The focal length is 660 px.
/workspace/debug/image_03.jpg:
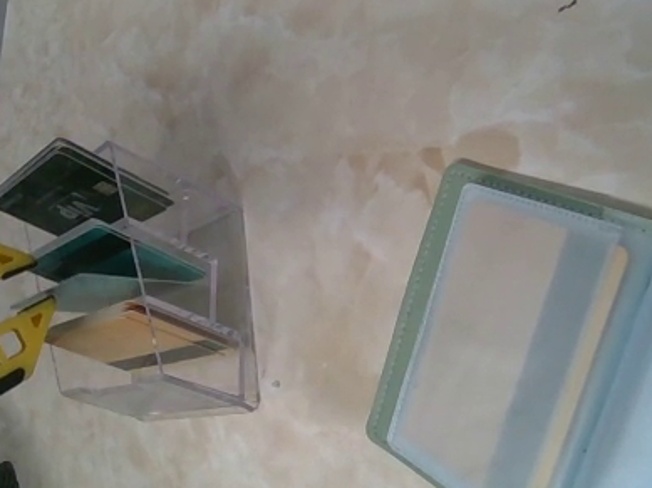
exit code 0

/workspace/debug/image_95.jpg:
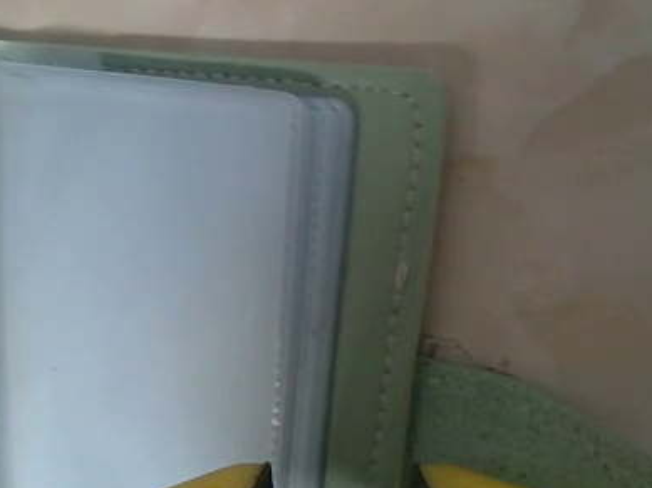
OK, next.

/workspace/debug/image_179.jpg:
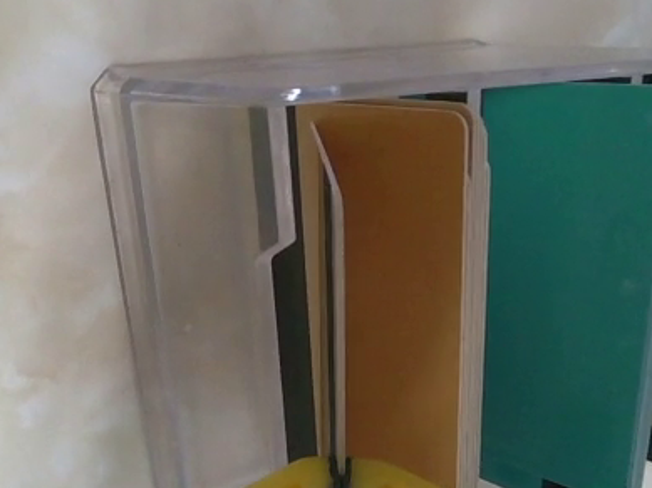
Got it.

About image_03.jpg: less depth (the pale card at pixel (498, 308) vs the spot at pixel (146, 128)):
pale card at pixel (498, 308)
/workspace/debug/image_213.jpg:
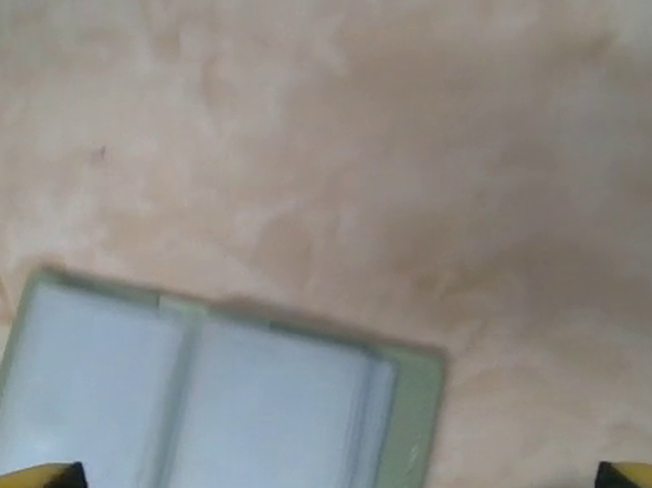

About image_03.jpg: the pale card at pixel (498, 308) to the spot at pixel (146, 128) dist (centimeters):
26
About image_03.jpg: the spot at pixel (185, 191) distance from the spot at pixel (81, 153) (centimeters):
6
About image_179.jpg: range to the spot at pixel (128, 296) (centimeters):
14
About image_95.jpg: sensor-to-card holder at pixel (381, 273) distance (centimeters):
10
